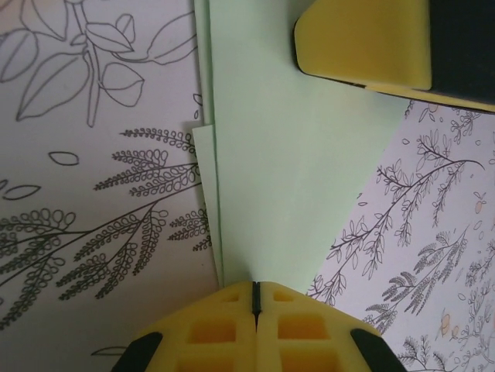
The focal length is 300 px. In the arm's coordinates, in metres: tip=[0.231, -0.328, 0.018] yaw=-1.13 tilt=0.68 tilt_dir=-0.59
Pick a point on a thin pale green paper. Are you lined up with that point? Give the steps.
Thin pale green paper: at (302, 139)
Spot straight below the gripper: (250, 293)
Offset right in the image ≈ 0.019 m
Offset up in the image ≈ 0.048 m
Image right, in the arm's axes = (cos(yaw), sin(yaw)) = (cos(-1.13), sin(-1.13)) = (0.427, -0.904)
Image up, in the arm's axes = (-sin(yaw), cos(yaw)) = (0.904, 0.427)
Move = offset right · image right + offset up · image up = 0.019 · (0.427, -0.904) + 0.048 · (0.904, 0.427) = (0.052, 0.003) m
New position = tip + move = (0.231, -0.328) + (0.052, 0.003) = (0.283, -0.325) m
Distance to move = √(0.052² + 0.003²) = 0.052 m
Lined up (within 0.02 m)? 0.052 ≥ 0.02, so no
